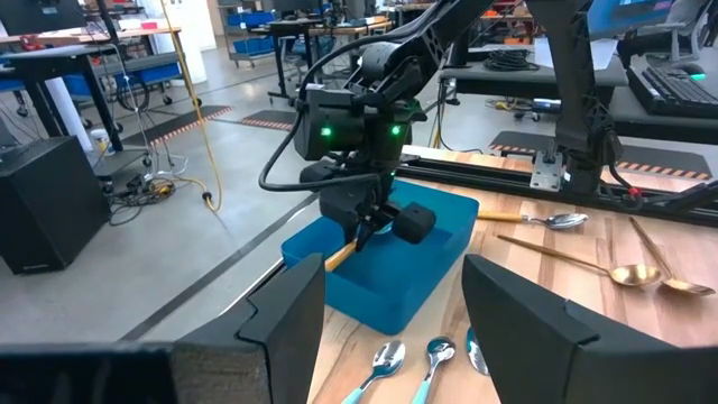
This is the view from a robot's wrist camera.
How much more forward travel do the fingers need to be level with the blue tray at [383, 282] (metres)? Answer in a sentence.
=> The fingertips would come level with the blue tray at [383, 282] after a forward move of 0.342 metres.
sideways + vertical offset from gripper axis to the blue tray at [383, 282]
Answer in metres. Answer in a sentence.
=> In the gripper's own frame, pointing the fingers straight at the blue tray at [383, 282] calls for a shift of 0.017 metres right and 0.217 metres down.
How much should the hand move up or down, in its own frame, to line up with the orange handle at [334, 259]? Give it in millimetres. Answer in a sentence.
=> In the gripper's frame, the vertical correction needed to align with the orange handle at [334, 259] is 183 millimetres down.
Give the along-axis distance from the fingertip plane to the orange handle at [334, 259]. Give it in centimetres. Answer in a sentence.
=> The remaining forward travel before the fingers are even with the orange handle at [334, 259] is 34.4 centimetres.
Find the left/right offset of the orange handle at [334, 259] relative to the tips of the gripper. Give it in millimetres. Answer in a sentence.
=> Seen from the wrist camera, the orange handle at [334, 259] is offset from the fingertips by 49 millimetres left.
